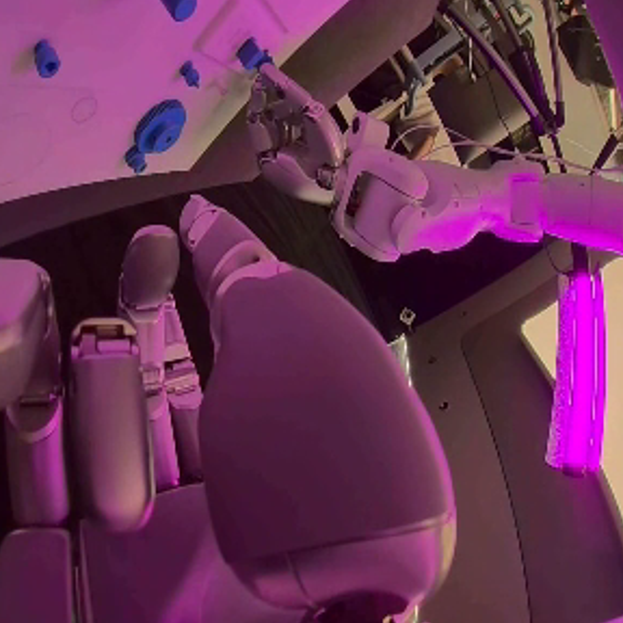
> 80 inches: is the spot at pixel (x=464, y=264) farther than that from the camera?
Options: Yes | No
Yes
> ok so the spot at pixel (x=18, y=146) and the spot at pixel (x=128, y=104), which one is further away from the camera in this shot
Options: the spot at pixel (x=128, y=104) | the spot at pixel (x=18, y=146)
the spot at pixel (x=128, y=104)
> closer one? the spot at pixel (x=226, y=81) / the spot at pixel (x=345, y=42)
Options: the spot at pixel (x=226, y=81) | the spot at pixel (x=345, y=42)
the spot at pixel (x=226, y=81)
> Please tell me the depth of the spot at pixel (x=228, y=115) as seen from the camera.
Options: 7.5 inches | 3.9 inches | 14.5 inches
14.5 inches
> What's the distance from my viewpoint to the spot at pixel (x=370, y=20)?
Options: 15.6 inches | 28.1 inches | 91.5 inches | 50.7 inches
15.6 inches
